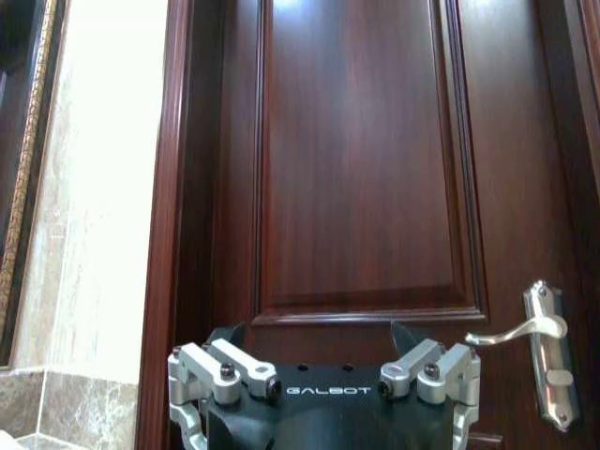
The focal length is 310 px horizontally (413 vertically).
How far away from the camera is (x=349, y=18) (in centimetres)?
66.1

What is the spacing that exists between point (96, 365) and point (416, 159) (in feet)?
2.58

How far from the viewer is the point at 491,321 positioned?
464mm

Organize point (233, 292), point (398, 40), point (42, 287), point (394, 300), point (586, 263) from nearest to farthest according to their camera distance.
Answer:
point (586, 263) → point (394, 300) → point (398, 40) → point (233, 292) → point (42, 287)

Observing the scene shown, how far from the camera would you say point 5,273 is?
2.360 feet

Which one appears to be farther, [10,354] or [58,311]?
[58,311]

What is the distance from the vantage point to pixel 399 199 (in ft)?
1.82

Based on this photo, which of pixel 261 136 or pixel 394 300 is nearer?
pixel 394 300

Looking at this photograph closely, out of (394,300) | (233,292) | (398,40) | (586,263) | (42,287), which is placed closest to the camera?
(586,263)

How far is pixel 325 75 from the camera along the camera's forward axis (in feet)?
2.19

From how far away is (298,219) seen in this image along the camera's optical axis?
0.65m

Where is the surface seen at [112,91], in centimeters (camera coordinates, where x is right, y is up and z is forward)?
(-57.4, 31.1, 90.4)

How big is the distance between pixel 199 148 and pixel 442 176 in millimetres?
535

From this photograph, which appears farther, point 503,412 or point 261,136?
point 261,136

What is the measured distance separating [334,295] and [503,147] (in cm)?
34.1

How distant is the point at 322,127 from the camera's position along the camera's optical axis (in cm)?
65.0

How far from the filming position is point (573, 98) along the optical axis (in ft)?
1.36

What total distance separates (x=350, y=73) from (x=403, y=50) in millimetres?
109

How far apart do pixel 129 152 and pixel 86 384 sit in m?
0.44

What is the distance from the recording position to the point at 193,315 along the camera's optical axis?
666 millimetres

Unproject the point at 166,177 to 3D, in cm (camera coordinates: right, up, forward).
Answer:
(-30.7, 8.8, 67.8)

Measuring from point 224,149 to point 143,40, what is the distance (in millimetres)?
362

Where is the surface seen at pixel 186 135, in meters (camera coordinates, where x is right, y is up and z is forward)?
(-0.270, 0.163, 0.695)
